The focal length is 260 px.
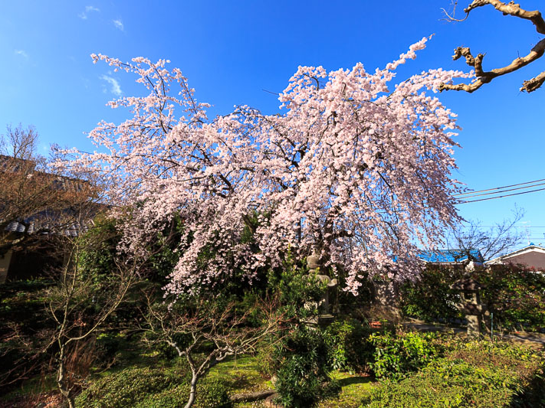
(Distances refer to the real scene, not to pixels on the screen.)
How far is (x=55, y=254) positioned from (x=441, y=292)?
15953 mm

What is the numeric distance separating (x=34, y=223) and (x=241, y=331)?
11289 millimetres

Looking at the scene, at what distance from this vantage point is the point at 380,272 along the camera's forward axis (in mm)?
9022

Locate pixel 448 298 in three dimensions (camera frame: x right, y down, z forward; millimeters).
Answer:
(7228, 3858, 10758)

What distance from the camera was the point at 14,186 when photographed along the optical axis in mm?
9312

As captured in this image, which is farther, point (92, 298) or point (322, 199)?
point (92, 298)

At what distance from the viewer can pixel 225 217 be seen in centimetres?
765

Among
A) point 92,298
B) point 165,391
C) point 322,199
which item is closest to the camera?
point 165,391

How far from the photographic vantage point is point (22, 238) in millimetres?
10767

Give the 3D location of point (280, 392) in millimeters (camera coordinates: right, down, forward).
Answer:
(157, 3528, 4873)

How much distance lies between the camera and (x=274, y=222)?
6.88m

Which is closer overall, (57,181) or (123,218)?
(123,218)

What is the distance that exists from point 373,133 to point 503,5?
8.38 ft

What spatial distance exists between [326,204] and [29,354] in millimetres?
7853

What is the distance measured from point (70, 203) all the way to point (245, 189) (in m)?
9.29

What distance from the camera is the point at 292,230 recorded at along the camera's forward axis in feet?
22.6

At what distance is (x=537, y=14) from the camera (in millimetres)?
3556

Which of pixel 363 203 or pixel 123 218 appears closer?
pixel 363 203

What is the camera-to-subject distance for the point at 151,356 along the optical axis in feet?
22.9

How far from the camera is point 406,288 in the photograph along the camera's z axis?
1153cm

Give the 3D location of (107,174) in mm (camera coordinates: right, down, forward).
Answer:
(-5100, -908, 7971)

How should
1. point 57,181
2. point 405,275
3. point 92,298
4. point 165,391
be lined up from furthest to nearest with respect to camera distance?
1. point 57,181
2. point 405,275
3. point 92,298
4. point 165,391

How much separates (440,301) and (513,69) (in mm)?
9830
